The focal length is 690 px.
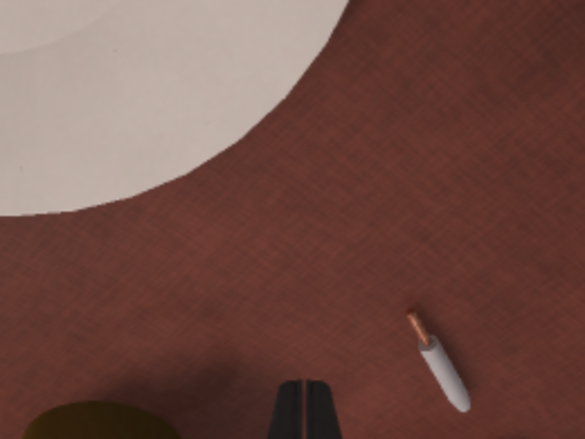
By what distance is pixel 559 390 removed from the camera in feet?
0.895

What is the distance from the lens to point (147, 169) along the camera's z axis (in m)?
0.190

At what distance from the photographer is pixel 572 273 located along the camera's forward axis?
0.235 metres

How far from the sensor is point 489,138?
202 millimetres

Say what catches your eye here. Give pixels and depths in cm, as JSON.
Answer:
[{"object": "plug", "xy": [439, 363], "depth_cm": 25.0}]
